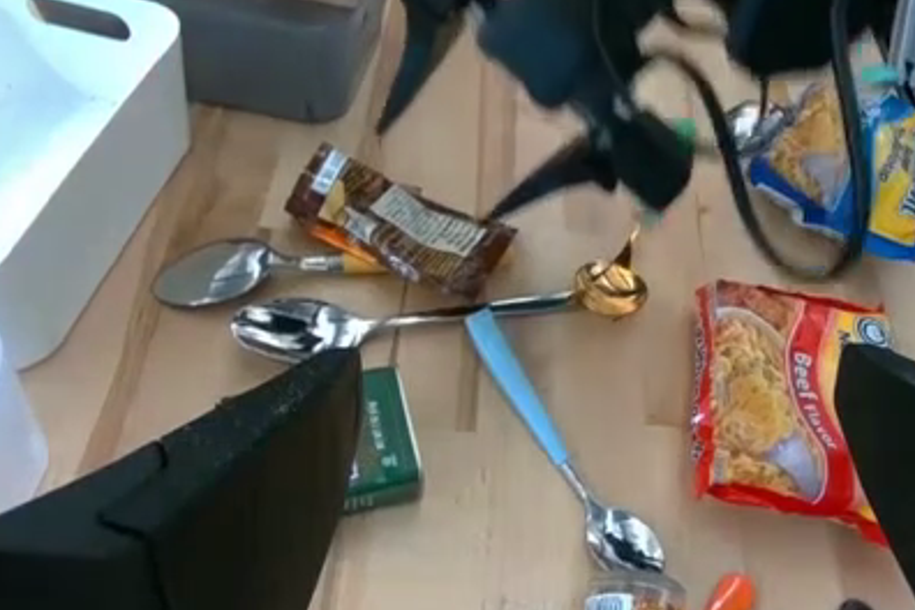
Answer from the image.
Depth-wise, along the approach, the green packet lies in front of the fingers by 17.7 centimetres.
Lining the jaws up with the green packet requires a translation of 7.5 centimetres to the left and 14.2 centimetres down.
